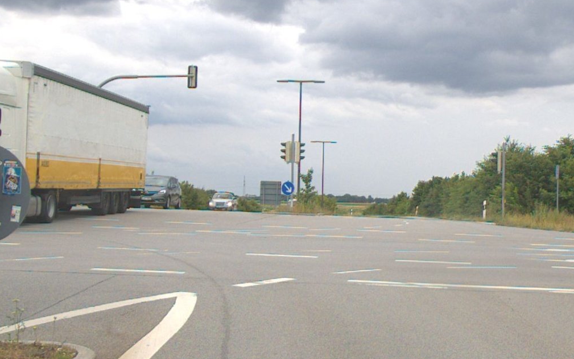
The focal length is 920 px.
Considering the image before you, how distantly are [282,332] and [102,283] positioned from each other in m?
4.25

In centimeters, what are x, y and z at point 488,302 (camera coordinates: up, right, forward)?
(-156, 268, 1203)

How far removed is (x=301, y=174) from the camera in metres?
48.0

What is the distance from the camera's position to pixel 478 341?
8.98 m

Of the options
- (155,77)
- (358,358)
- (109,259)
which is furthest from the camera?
(155,77)

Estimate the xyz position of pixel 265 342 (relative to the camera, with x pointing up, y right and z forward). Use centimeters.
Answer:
(-147, -20, 871)

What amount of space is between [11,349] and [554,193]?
42.1 metres

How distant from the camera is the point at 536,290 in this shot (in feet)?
43.5

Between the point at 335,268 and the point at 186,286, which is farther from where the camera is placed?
the point at 335,268

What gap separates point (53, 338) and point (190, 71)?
121 feet

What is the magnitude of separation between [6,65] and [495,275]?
46.6ft

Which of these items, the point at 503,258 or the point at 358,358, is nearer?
the point at 358,358

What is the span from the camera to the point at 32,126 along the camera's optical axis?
24663 millimetres

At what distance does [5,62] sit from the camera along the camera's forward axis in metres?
24.6

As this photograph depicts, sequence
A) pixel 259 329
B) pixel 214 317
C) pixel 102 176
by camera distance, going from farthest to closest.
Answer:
pixel 102 176 > pixel 214 317 > pixel 259 329

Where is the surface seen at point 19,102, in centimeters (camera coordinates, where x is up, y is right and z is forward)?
(185, -667, 2364)

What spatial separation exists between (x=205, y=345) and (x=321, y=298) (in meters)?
3.59

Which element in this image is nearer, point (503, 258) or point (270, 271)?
point (270, 271)

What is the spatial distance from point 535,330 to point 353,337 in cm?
219

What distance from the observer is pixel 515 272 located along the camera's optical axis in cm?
1583

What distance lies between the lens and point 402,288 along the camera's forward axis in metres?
13.2

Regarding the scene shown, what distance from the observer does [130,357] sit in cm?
788

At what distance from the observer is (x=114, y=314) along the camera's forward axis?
10.3m
